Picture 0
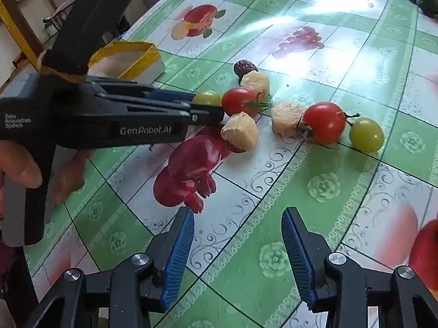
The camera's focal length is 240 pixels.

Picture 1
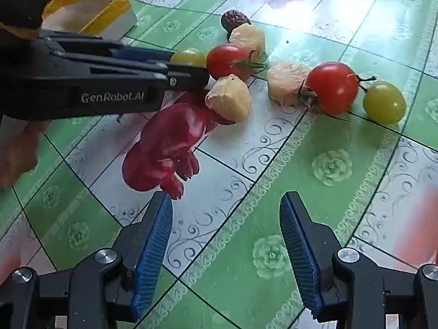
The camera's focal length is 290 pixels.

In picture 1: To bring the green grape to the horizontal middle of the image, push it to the left.
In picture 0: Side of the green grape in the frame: right.
